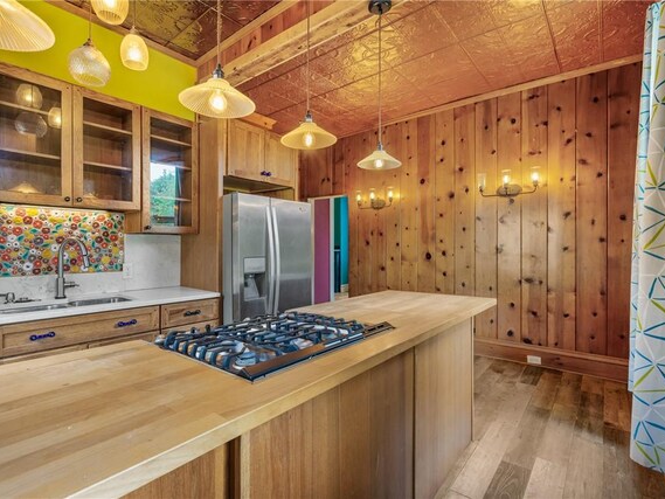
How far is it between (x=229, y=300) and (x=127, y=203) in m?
1.13

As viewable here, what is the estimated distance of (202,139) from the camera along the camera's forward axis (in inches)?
126

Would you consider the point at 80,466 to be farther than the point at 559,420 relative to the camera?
No

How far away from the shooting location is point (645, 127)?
84.7 inches

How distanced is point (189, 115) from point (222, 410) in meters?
3.09

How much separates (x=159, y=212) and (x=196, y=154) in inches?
26.4

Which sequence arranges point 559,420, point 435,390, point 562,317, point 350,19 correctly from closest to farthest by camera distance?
point 435,390 < point 350,19 < point 559,420 < point 562,317

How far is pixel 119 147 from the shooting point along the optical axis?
2717mm

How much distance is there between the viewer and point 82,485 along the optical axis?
1.68 ft

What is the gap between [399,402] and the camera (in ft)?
4.73

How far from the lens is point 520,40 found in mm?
2866

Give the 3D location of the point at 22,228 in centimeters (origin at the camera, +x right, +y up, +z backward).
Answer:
(-220, 15, -235)

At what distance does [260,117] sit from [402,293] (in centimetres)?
241

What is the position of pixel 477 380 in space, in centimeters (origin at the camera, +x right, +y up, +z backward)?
(133, -121, -327)

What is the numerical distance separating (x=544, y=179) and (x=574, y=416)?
2199mm

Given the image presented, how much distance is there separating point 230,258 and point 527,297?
3037mm

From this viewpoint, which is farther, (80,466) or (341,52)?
(341,52)

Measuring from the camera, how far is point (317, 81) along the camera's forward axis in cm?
343

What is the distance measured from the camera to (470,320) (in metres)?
2.23

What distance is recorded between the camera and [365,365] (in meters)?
1.14

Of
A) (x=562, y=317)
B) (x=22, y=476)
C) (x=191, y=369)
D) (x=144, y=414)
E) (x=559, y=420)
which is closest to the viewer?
(x=22, y=476)

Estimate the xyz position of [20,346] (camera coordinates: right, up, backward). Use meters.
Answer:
(-1.75, -0.54, -1.85)
